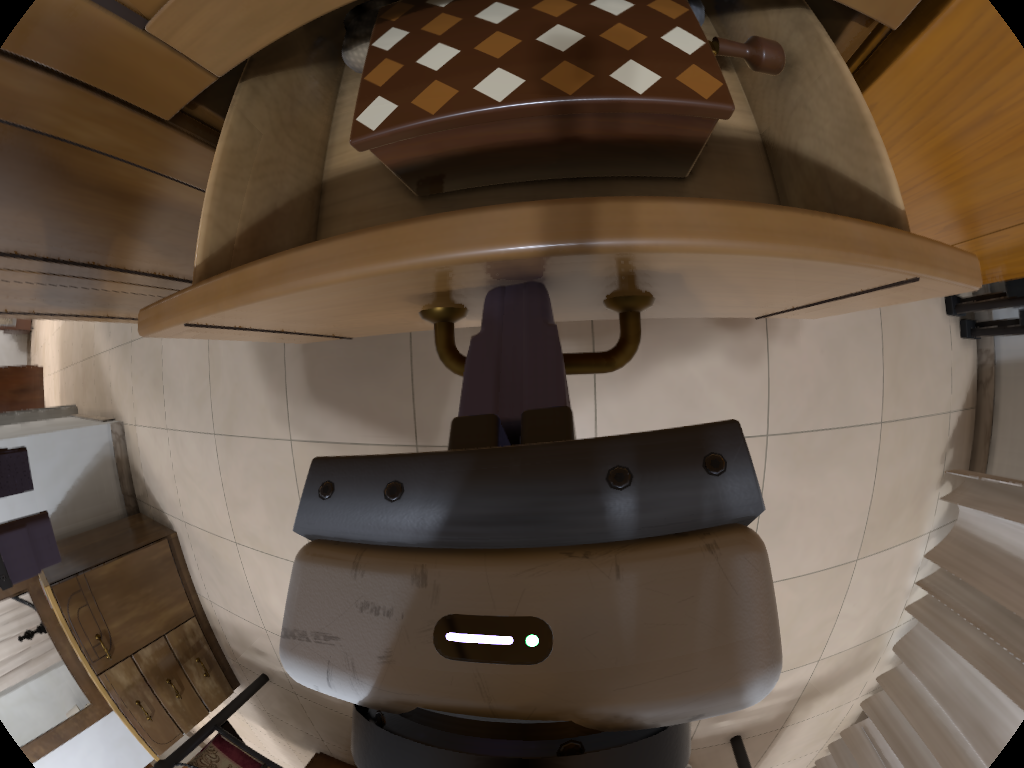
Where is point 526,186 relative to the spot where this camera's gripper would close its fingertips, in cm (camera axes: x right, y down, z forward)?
(0.4, -10.3, 8.0)

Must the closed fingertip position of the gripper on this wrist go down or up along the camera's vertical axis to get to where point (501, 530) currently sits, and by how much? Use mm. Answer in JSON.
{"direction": "down", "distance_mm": 46}

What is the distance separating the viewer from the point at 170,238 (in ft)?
0.859

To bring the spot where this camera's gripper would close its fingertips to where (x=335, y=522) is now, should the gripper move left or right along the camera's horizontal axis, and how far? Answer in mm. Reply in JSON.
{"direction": "left", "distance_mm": 41}

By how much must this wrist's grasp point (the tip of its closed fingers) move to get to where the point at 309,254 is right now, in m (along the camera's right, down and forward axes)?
(-0.066, -0.019, -0.034)

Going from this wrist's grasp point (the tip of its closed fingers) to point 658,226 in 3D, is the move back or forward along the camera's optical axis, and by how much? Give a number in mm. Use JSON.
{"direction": "back", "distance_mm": 50}

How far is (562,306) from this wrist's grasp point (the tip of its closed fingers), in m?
0.046

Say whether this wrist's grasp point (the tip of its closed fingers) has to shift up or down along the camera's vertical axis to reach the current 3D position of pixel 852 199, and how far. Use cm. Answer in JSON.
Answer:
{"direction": "up", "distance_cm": 7.0}

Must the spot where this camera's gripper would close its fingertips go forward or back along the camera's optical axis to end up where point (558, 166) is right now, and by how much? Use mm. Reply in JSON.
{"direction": "forward", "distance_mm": 59}

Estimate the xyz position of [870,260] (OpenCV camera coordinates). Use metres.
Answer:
(0.106, -0.037, 0.068)

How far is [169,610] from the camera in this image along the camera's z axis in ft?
2.399

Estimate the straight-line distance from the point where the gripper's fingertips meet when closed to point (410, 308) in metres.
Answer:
0.055

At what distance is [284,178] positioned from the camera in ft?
0.632

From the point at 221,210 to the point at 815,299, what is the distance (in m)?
0.310

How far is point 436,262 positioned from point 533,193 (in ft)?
0.493

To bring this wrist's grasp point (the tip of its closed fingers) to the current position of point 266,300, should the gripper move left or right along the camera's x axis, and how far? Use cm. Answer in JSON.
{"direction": "left", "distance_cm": 8.8}

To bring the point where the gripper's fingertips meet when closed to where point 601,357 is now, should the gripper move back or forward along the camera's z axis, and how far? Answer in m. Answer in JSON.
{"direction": "forward", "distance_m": 0.023}

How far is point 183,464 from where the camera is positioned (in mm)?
835

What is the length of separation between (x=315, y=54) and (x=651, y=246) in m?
0.326

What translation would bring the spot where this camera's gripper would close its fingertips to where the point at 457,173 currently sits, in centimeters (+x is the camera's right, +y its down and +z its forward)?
(-3.7, -10.4, 6.4)
